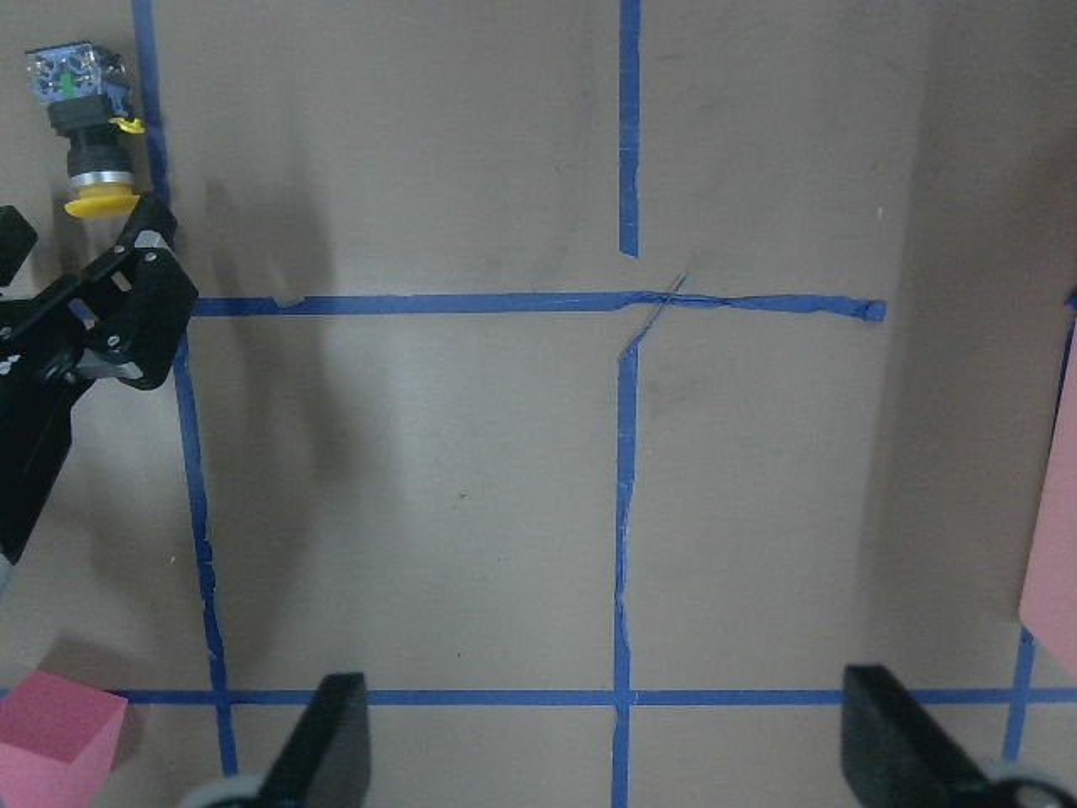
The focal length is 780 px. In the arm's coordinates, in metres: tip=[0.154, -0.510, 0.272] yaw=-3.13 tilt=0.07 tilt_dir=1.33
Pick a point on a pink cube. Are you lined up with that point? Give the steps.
Pink cube: at (61, 724)
Where the gripper would land: (576, 428)
Offset right in the image ≈ -0.291 m
Offset up in the image ≈ -0.158 m
Image right, in the arm's axes = (cos(yaw), sin(yaw)) = (cos(-3.13), sin(-3.13)) = (-1.000, -0.012)
Image up, in the arm's axes = (-sin(yaw), cos(yaw)) = (0.012, -1.000)
Move = offset right × image right + offset up × image up = -0.291 × (-1.000, -0.012) + (-0.158) × (0.012, -1.000) = (0.289, 0.161) m
New position = tip + move = (0.154, -0.510) + (0.289, 0.161) = (0.443, -0.349) m
Distance to move = √(0.289² + 0.161²) = 0.331 m
Lined up (within 0.02 m)? 0.331 ≥ 0.02, so no
